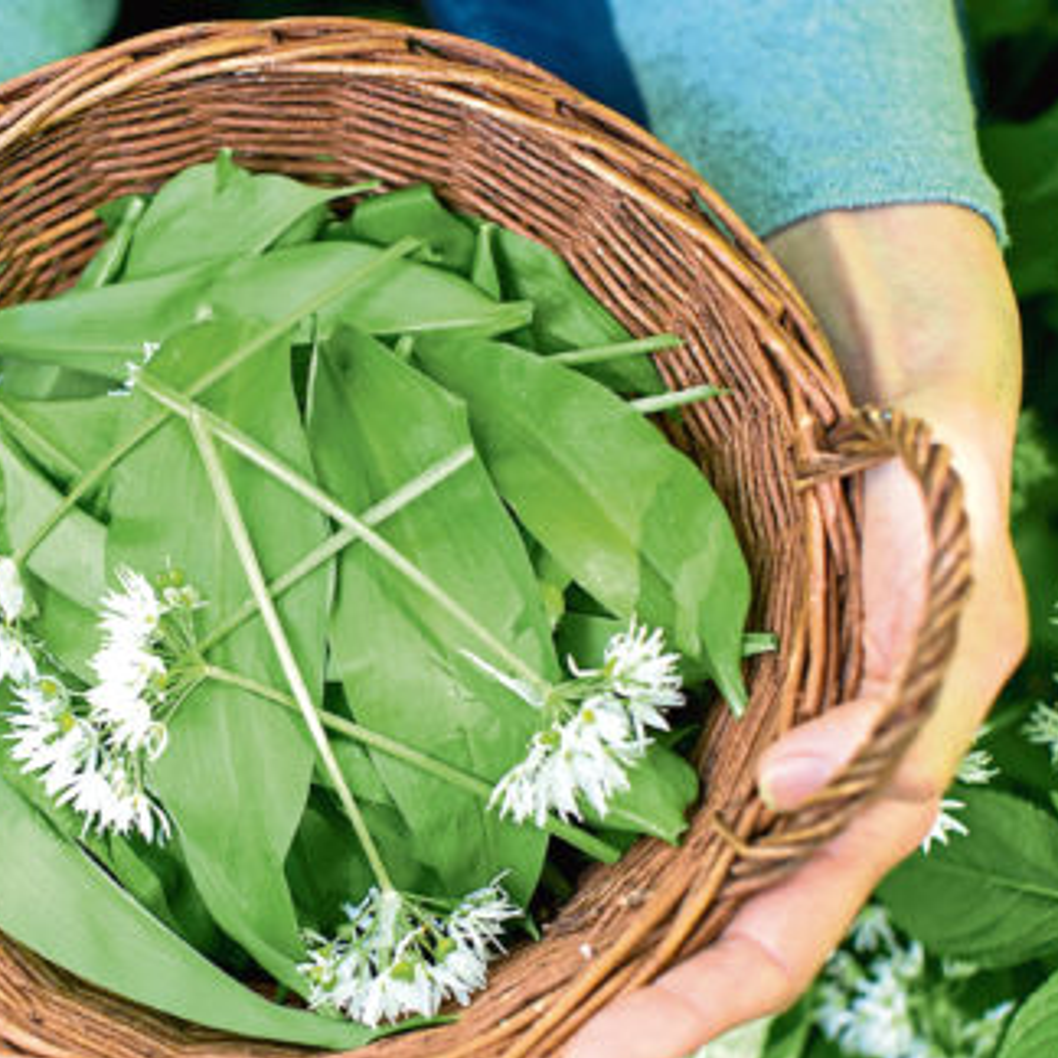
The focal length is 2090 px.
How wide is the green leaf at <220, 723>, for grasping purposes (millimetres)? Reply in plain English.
The true width of the green leaf at <220, 723> is 52 mm.

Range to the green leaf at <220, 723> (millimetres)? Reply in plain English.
From the lens, the green leaf at <220, 723> is about 492 mm away.

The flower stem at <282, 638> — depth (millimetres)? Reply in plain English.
The estimated depth of the flower stem at <282, 638> from the camera is 485 mm.

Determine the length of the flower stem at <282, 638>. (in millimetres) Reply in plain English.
The longest side of the flower stem at <282, 638> is approximately 120 mm.

